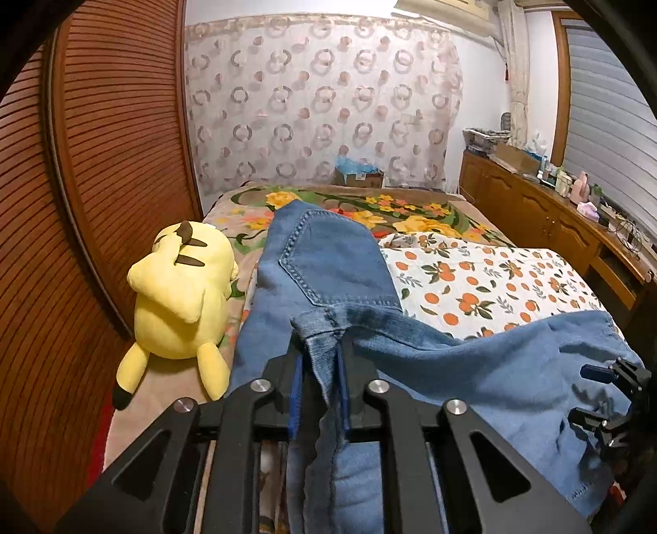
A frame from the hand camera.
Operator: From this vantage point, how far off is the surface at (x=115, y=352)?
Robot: 19.2 in
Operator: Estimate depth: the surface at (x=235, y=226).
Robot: 33.2 in
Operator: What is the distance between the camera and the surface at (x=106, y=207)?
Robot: 17.5 in
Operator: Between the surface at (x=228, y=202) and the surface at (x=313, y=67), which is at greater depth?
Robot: the surface at (x=313, y=67)
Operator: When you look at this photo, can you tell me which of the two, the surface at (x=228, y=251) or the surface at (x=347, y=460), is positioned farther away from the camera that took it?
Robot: the surface at (x=228, y=251)
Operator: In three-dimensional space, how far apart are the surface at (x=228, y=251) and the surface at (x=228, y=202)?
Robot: 20.9 in
